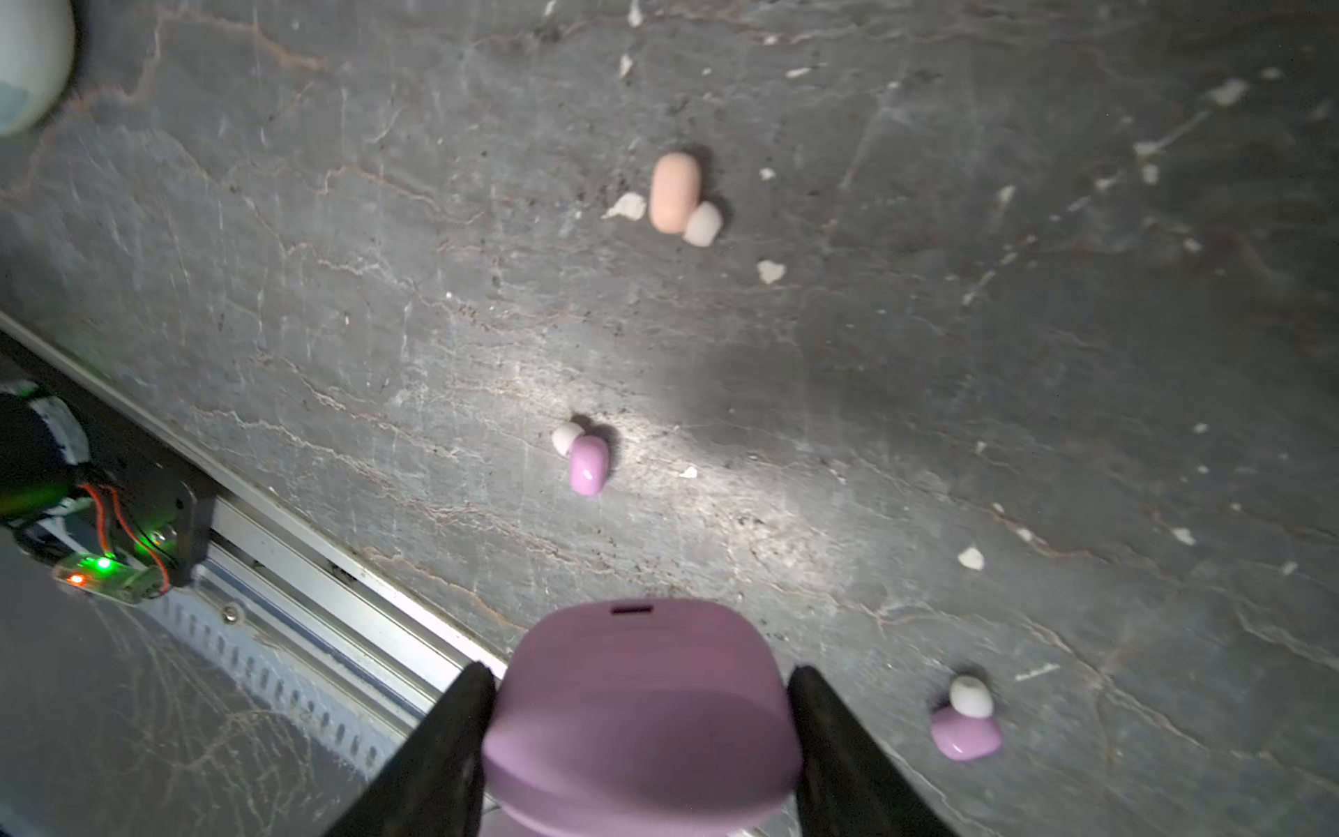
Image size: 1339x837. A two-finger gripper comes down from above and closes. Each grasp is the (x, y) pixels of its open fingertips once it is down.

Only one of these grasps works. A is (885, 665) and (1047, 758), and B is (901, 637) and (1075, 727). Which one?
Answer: A

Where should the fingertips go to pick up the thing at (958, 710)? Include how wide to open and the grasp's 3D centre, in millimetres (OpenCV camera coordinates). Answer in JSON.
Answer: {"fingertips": [[912, 686], [1018, 737]], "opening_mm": 37, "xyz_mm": [116, 98, 168]}

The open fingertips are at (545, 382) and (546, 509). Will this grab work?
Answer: No

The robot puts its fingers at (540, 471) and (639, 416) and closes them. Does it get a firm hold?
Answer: Yes

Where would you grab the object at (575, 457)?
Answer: [[553, 472], [630, 427]]

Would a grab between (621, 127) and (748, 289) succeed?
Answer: Yes

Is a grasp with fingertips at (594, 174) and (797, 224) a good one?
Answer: Yes

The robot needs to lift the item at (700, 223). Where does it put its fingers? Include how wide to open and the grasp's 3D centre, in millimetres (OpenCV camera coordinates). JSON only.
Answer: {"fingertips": [[647, 262], [735, 147]], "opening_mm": 42, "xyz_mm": [15, -64, 151]}

